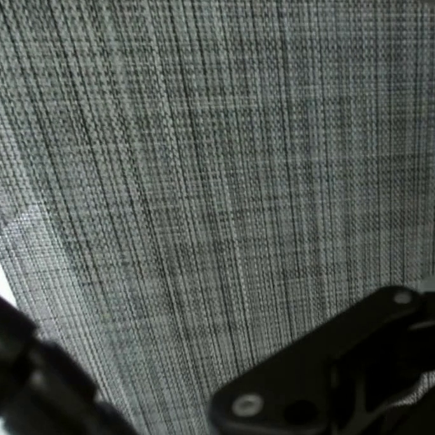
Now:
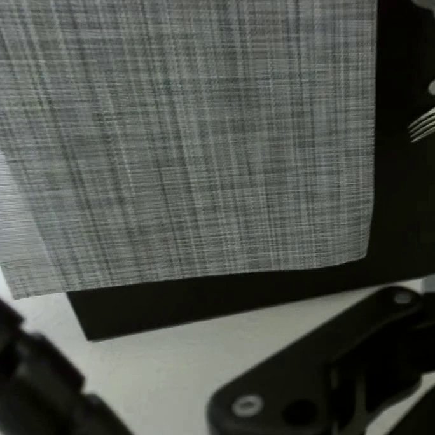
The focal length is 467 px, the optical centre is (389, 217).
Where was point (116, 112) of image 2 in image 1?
[236, 208]
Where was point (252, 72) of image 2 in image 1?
[425, 144]
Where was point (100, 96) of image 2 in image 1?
[217, 188]
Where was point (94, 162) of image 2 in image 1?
[199, 278]
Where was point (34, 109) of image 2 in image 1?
[124, 210]
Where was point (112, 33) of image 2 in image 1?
[242, 98]
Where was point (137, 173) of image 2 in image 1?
[255, 289]
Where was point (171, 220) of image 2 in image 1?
hidden
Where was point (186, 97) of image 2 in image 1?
[332, 183]
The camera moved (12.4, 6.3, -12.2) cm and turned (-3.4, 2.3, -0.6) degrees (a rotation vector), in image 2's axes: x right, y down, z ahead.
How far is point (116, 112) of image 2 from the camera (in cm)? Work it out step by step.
Same point in image 1: (236, 208)
Lens distortion: small
With the camera's turn undone = (236, 208) rotated by (3.4, -2.3, 0.6) degrees = (215, 178)
Shift in x = 215 - 116 = 99 px
Pixels from centre = 215 - 389 = -174 px
Depth = (focal length * move right - pixels from centre * move ahead) / shift = (467 * 12.4 - (-174) * (-12.2)) / 99 = (5790.8 - 2122.8) / 99 = 3668 / 99 = 37.1 cm
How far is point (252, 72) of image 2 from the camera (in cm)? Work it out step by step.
Same point in image 1: (425, 144)
Lens distortion: small
With the camera's turn undone = (425, 144) rotated by (3.4, -2.3, 0.6) degrees = (407, 116)
Shift in x = 407 - 252 = 155 px
Pixels from centre = 407 - 389 = 18 px
Depth = (focal length * move right - pixels from centre * move ahead) / shift = (467 * 12.4 - 18 * (-12.2)) / 155 = (5790.8 - (-219.6)) / 155 = 6010.4 / 155 = 38.8 cm
